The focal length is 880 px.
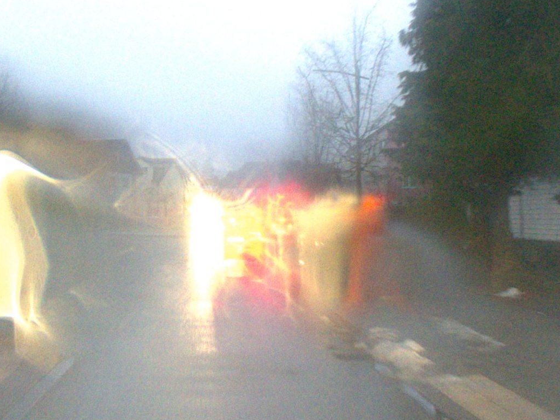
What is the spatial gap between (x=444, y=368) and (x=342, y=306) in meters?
6.00

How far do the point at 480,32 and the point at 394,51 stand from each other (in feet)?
8.91

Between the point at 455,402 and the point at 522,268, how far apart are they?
985 centimetres

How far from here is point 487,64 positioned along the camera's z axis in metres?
16.0

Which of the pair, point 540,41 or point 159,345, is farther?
point 540,41

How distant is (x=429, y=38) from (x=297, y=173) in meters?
12.9

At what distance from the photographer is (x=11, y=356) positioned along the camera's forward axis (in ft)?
28.7

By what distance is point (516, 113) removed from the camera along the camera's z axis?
15.0 metres

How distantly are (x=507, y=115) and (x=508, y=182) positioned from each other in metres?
2.07

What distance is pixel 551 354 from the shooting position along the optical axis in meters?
9.73

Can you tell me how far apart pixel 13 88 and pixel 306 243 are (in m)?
15.0

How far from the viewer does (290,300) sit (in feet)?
55.2

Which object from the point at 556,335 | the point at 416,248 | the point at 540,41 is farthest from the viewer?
the point at 416,248

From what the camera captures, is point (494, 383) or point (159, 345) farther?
point (159, 345)

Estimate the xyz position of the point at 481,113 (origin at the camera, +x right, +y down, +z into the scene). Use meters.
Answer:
(3.48, -1.58, 15.50)

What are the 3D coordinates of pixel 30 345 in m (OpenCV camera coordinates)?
(-2.62, 1.36, 9.11)

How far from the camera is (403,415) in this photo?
707 cm

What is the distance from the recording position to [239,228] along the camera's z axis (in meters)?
26.6

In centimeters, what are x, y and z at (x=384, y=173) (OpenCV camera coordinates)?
(204, -68, 1747)

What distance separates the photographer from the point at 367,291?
17080 mm

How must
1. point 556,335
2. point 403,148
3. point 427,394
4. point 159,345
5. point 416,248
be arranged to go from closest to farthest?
1. point 427,394
2. point 159,345
3. point 556,335
4. point 403,148
5. point 416,248

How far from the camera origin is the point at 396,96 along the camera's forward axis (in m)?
17.5

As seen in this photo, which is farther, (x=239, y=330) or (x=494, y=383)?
(x=239, y=330)
